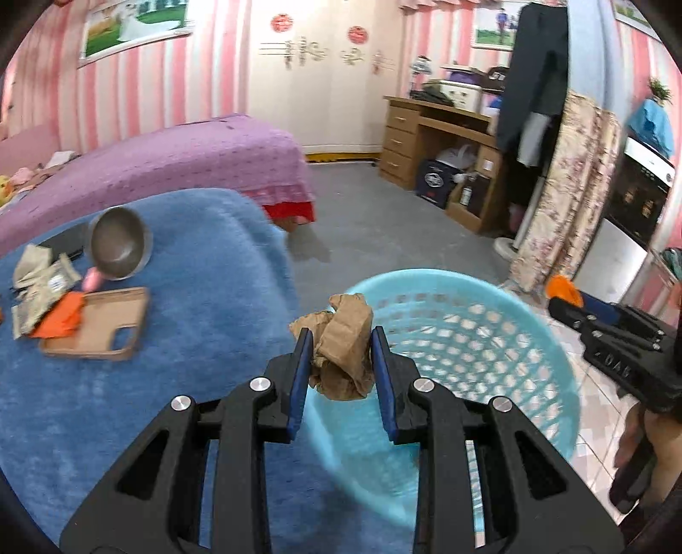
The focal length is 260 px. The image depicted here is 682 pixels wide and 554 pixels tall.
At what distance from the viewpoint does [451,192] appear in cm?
168.1

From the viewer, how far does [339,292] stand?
99.7cm

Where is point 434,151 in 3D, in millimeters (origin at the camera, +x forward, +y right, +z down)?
(1849, 744, -956)

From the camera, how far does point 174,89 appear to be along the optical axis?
178.7 centimetres

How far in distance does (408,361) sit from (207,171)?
0.978 metres

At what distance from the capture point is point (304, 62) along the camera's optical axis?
5.881 ft

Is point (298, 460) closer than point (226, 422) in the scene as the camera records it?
No

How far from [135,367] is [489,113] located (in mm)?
2134

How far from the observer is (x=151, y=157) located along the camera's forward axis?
75.2 cm

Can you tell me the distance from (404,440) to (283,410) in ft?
0.119

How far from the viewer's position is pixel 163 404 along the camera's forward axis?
0.424 feet

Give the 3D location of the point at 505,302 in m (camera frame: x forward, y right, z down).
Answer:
(0.247, 0.180, 0.034)

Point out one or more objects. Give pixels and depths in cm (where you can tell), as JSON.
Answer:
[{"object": "brown phone case", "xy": [102, 324]}, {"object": "light blue perforated basket", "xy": [490, 341], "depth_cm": 27.2}, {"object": "blue blanket", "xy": [205, 264], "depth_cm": 24.4}, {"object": "pink metal cup", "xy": [119, 243], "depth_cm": 23.3}, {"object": "lid", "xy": [560, 290], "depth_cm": 16.2}, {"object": "orange wrapper", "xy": [60, 319]}]

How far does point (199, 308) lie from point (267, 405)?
0.164m

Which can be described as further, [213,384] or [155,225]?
[155,225]

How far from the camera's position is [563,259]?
0.865 metres

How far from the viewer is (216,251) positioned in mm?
267

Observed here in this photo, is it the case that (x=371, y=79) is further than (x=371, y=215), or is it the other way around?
(x=371, y=79)
